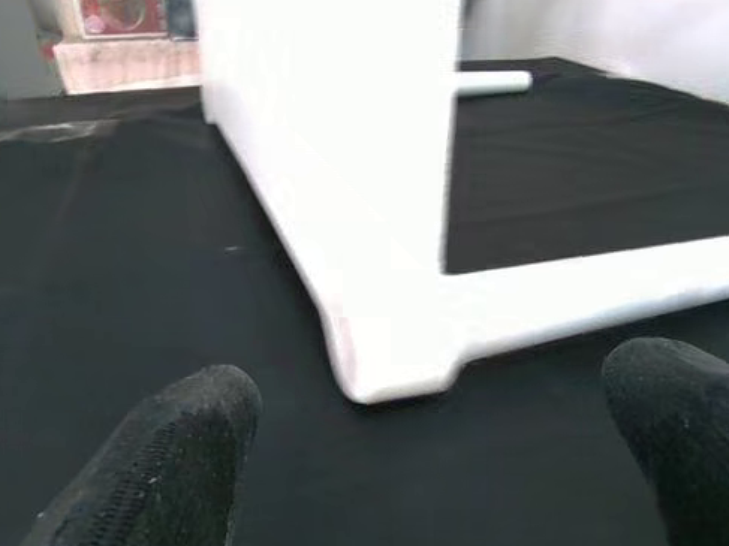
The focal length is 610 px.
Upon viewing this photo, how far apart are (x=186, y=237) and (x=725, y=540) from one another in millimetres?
382

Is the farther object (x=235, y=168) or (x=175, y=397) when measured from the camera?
(x=235, y=168)

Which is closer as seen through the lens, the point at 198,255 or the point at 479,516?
the point at 479,516

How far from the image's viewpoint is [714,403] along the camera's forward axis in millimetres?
71

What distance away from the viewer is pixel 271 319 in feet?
1.044

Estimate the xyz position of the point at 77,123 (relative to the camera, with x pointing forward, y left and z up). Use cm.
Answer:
(66.5, 30.3, 15.8)

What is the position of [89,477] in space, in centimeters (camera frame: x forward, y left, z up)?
(6.9, 3.1, -2.3)

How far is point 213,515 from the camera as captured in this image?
81 mm

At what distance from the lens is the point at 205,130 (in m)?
0.624

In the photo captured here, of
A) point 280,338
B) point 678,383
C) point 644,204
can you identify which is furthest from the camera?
point 644,204

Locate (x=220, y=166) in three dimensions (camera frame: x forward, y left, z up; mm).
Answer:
(528, 121, 90)

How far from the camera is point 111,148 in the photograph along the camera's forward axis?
1.917ft

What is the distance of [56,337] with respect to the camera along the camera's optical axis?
0.313 meters

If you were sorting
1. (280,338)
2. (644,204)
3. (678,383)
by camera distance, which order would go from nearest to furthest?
(678,383)
(280,338)
(644,204)

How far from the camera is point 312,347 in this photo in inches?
11.48

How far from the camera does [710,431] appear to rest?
0.229 ft

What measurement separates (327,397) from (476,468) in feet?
0.231

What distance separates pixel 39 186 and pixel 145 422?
0.488m

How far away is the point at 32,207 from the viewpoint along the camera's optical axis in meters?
0.462

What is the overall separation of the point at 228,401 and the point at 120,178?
46.7cm

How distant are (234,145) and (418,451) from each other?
0.358m

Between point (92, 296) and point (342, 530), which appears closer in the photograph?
point (342, 530)

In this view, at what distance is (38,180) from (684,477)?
1.783 ft
